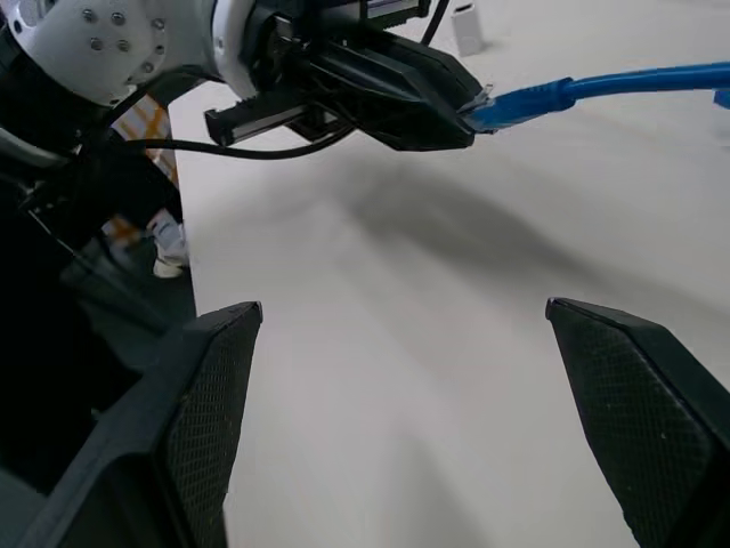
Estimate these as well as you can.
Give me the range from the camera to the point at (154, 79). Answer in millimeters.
Close to 226mm.

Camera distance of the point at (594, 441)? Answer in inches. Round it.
Approximately 3in.

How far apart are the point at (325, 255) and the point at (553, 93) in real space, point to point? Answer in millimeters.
Around 172mm.

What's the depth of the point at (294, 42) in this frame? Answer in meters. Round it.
That's 0.17m.

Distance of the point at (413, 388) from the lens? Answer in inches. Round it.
Roughly 8in from the viewpoint.

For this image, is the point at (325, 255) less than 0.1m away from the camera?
no

